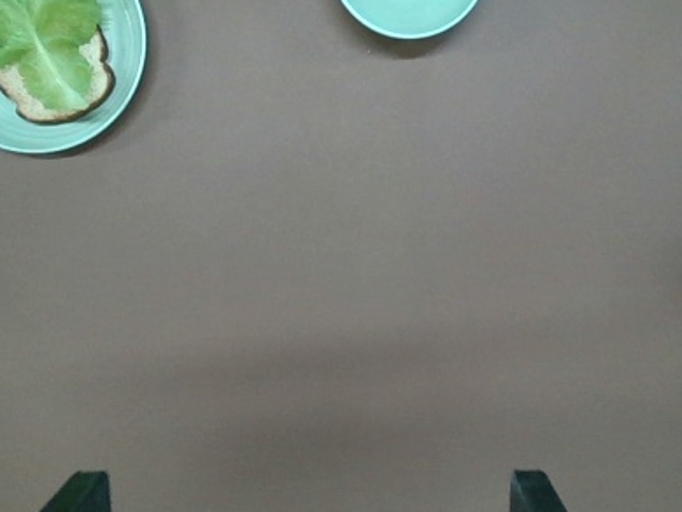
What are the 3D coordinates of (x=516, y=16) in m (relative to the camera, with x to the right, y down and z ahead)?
(0.161, -0.220, 0.612)

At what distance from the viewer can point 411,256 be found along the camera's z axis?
2.081 feet

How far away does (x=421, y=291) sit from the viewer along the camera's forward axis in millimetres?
638

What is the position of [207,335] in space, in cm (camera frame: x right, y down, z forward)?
(-12.4, 7.4, 64.2)

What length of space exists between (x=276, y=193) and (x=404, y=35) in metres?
0.18

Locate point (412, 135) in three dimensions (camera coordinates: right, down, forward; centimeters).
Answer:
(6.6, -11.1, 62.3)

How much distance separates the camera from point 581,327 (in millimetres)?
641

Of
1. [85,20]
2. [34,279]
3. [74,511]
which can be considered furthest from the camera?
[34,279]

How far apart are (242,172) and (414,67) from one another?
185 millimetres

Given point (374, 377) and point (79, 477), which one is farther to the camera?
point (374, 377)

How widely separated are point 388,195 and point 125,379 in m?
0.30

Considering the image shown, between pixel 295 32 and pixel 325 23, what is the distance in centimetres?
2.8

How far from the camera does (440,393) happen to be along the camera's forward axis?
64.8 cm

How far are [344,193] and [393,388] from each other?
0.19m

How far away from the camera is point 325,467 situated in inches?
25.78

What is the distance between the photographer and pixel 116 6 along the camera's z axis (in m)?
0.61

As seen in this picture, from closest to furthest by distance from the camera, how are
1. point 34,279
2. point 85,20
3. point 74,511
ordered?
point 74,511 < point 85,20 < point 34,279

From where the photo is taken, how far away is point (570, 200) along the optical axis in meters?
0.63

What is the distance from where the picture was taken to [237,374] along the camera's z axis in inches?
25.42

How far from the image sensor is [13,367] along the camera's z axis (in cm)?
64.5

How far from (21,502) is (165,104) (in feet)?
1.32

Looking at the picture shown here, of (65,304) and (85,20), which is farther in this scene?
(65,304)
